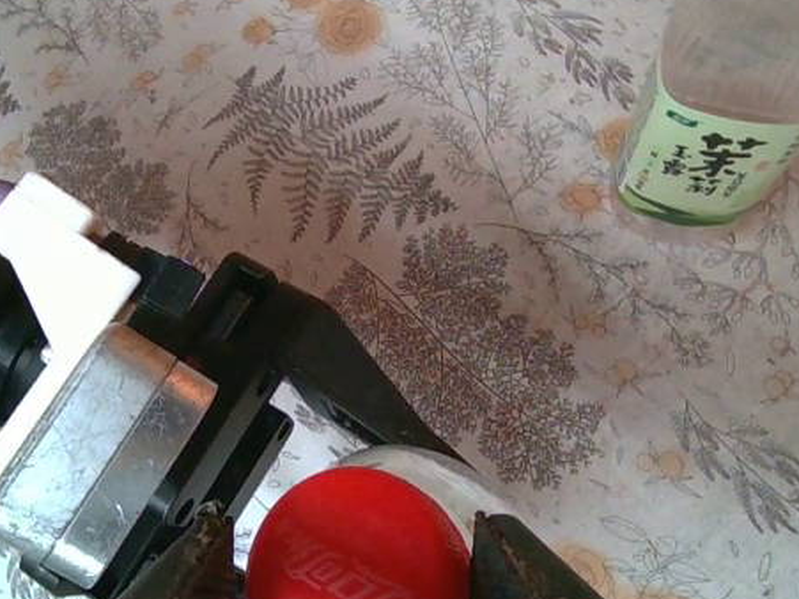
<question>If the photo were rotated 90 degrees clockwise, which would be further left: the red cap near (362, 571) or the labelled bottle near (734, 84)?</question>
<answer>the red cap</answer>
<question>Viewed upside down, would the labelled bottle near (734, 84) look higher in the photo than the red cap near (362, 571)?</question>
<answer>no</answer>
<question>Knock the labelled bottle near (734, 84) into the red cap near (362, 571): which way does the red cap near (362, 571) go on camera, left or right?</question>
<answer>left</answer>
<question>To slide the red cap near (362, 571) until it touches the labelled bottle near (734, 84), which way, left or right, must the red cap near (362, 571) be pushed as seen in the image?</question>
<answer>right</answer>
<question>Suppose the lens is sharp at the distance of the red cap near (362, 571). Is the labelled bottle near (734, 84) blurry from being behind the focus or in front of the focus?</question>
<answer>behind the focus</answer>
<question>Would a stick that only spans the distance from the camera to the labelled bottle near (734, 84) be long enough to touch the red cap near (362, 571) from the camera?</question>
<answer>yes</answer>
